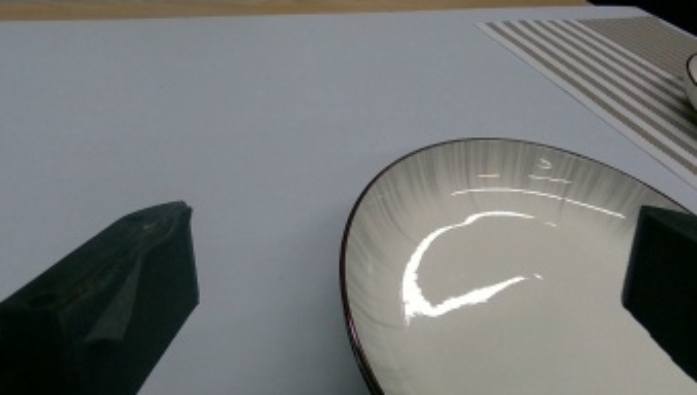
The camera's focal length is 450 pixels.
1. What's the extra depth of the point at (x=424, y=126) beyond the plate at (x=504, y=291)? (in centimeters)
Approximately 10.7 centimeters.
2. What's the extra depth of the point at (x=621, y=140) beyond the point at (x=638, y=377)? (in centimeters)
Approximately 15.0 centimeters.
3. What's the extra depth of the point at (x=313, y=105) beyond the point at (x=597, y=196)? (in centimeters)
Approximately 8.5 centimeters.
